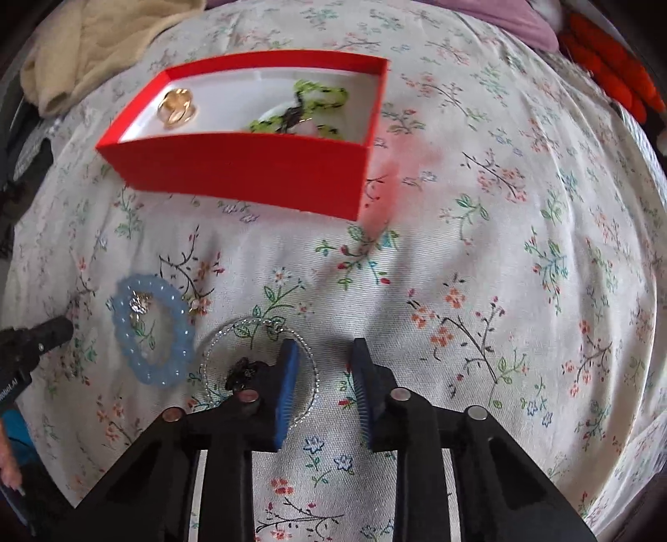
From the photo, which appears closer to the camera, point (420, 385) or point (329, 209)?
point (420, 385)

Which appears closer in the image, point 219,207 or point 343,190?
point 343,190

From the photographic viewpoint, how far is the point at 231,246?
0.438ft

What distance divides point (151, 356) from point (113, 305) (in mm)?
52

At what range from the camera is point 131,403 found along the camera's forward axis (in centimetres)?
11.1

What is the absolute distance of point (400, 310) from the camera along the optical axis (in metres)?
0.12

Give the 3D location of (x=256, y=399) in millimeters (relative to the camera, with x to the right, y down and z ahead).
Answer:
(-23, 38, 74)

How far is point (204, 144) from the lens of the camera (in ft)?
0.32

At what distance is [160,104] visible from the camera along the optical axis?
116 millimetres

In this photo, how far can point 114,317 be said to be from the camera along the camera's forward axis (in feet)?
0.42

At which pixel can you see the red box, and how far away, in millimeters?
(250, 166), 111 millimeters

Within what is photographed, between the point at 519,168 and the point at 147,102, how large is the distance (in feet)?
0.97

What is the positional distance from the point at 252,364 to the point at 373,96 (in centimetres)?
16.1

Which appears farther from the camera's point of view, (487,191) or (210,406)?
(487,191)

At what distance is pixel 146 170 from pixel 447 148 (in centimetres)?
20.5

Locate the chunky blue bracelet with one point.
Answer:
(183, 334)

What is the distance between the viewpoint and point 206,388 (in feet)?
0.38

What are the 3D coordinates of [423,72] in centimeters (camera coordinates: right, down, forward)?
(9.3, -20.2, 17.2)

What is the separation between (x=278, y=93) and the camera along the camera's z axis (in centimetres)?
12.9
